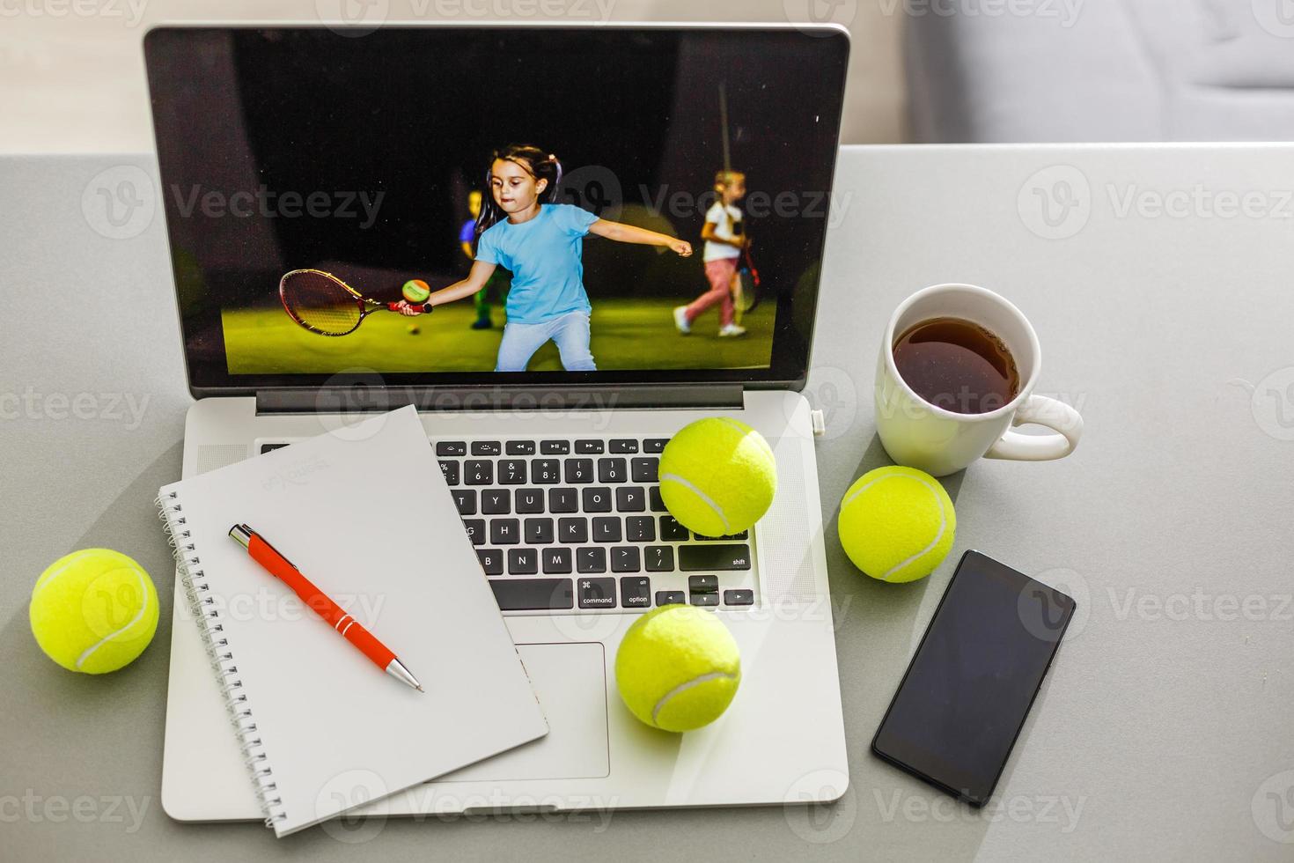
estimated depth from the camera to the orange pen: 35.6 inches
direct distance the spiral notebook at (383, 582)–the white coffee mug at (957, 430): 12.7 inches
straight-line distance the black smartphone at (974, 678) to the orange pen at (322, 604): 14.0 inches
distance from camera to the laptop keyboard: 37.0 inches
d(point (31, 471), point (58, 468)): 0.6 inches
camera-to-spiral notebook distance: 36.3 inches
